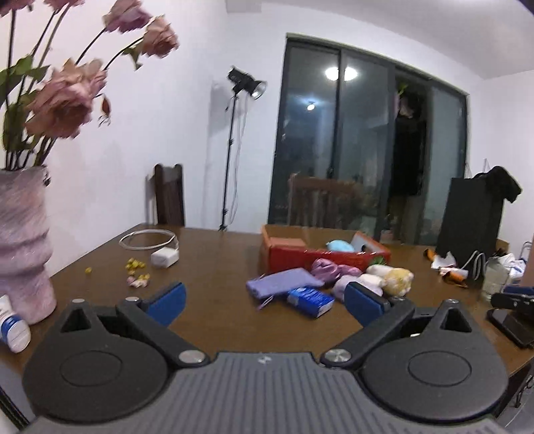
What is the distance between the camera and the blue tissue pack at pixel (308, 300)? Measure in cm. Estimated at 42.4 cm.
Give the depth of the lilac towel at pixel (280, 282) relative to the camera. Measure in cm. I'd estimate 47.6 cm.
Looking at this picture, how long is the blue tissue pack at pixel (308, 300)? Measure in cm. Around 8.2 cm long.
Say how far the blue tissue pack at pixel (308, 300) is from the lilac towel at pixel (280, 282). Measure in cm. Approximately 7.4 cm.
